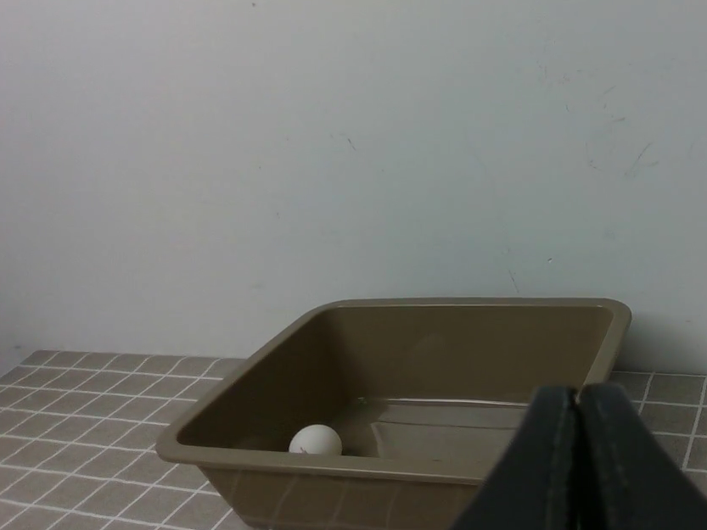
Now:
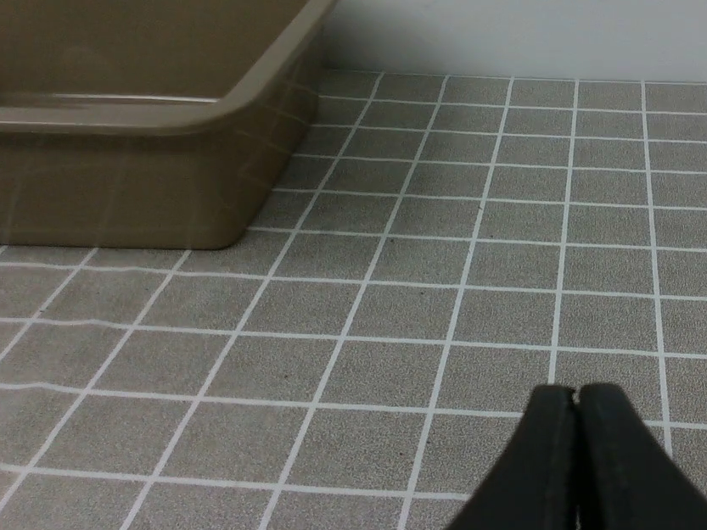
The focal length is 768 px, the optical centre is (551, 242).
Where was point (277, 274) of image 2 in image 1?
out of view
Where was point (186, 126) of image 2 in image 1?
hidden
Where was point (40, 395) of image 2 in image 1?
out of view
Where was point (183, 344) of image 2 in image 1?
out of view
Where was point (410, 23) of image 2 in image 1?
[675, 335]
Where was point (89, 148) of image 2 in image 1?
[456, 484]
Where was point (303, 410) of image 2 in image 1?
out of view
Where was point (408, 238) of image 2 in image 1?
out of view
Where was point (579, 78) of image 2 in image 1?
out of view
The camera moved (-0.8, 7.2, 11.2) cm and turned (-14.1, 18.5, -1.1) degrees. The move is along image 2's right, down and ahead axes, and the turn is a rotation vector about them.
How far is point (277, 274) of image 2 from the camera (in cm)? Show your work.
Match in image 1: out of view, so can't triangulate
Depth by eye ≈ 38.9 cm
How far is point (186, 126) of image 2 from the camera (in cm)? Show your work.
Match in image 1: hidden, so can't triangulate
Depth by eye ≈ 32.3 cm
